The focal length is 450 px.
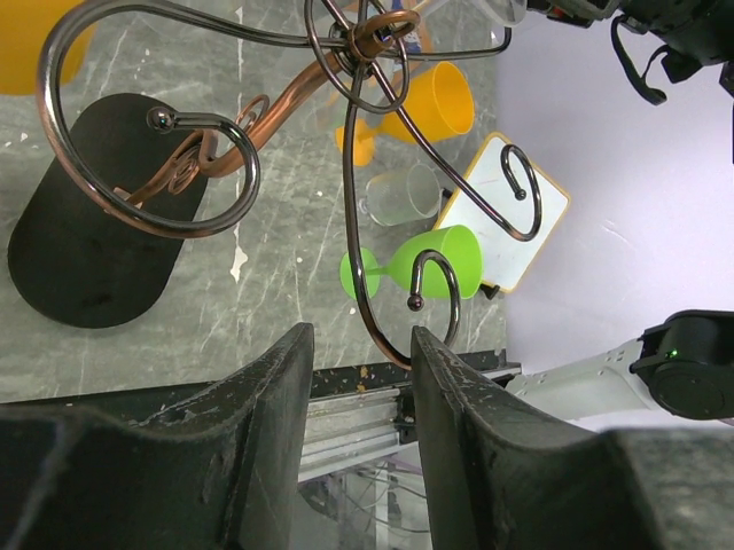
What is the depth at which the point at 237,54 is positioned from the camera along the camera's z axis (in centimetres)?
50.6

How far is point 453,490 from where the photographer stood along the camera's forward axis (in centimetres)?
8.3

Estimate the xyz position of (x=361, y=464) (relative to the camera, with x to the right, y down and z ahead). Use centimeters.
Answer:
(-0.5, 24.6, 58.9)

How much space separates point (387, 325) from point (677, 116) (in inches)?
24.14

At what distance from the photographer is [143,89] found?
0.427 metres

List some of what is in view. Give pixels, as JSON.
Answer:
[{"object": "wire scroll", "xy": [371, 322]}]

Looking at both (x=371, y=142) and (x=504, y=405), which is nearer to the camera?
(x=504, y=405)

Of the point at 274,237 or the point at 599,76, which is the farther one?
the point at 599,76

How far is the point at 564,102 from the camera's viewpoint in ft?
2.916

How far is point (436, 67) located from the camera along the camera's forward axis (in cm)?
49.7

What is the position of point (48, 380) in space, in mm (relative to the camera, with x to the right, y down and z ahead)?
(-255, 83, 357)

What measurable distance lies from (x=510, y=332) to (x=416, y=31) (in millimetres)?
605

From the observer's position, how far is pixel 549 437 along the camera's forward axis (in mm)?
64

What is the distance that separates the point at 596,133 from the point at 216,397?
0.935 metres

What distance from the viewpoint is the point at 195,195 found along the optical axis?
44.0 centimetres

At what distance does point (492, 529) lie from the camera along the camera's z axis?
6.2 cm

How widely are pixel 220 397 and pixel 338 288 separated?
19.77 inches

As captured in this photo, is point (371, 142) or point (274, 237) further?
point (371, 142)
